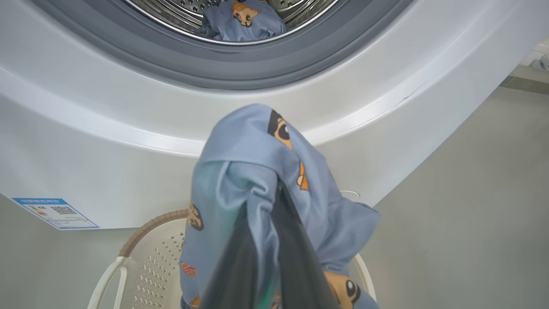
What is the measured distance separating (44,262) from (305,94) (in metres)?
0.486

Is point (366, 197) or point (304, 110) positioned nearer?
point (304, 110)

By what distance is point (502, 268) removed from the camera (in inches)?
16.99

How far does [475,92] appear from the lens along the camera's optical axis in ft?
0.724

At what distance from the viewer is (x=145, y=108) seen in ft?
0.658

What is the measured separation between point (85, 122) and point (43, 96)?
36mm

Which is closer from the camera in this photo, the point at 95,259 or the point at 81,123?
the point at 81,123

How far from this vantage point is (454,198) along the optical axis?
1.776 feet

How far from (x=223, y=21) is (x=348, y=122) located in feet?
0.680

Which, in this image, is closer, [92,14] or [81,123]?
[92,14]

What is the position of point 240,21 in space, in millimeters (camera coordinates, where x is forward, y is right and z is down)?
(275, -43, -170)

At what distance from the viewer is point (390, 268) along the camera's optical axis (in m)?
0.401

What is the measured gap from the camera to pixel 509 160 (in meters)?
0.689

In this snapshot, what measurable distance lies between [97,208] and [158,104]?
0.213 meters

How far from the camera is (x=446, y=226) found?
0.482 meters

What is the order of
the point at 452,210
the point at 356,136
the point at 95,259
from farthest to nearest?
the point at 452,210 → the point at 95,259 → the point at 356,136

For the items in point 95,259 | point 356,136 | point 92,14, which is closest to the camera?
point 92,14

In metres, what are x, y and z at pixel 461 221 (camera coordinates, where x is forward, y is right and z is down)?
(0.498, 0.459, 0.173)

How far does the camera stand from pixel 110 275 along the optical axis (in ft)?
0.710

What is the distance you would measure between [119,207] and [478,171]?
915 mm

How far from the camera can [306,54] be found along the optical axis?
0.189m

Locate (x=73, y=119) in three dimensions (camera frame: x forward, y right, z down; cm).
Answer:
(18.7, -18.4, -2.8)

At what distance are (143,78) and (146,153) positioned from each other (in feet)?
0.275
